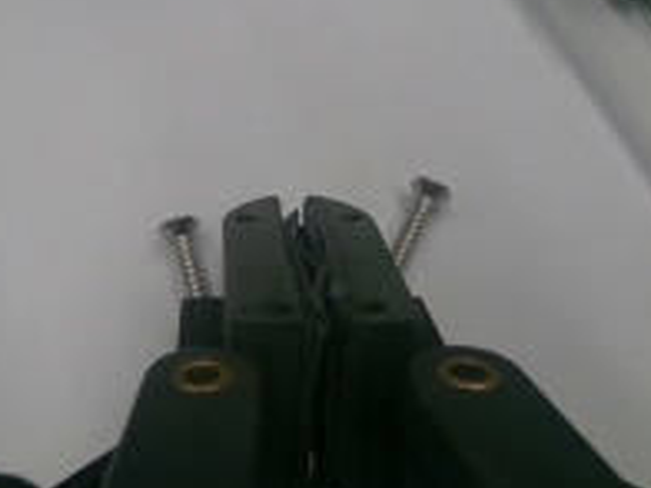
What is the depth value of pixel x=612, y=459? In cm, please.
Estimated at 11 cm.
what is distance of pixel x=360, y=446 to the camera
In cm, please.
Its depth is about 8 cm.
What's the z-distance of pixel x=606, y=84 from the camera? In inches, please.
Roughly 6 in.
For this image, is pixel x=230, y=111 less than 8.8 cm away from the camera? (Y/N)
N
